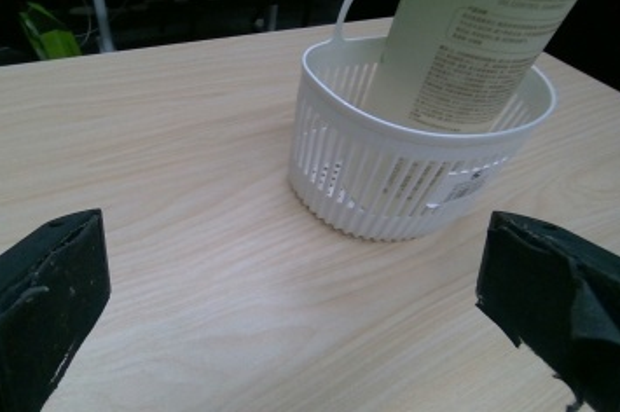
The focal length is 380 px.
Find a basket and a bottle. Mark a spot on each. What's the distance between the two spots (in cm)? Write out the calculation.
Basket: at (388, 178), depth ~ 22.1 cm
Bottle: at (467, 39), depth ~ 18.1 cm
Offset in the image plane ~ 6.9 cm
Depth offset = 22.1 - 18.1 = 4.0 cm
Distance = sqrt(offset in the image plane**2 + depth offset**2) = sqrt(6.9**2 + 4.0**2) = 8.0 cm
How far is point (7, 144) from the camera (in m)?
0.30
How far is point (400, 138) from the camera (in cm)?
19.7
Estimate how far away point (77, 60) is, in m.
0.40
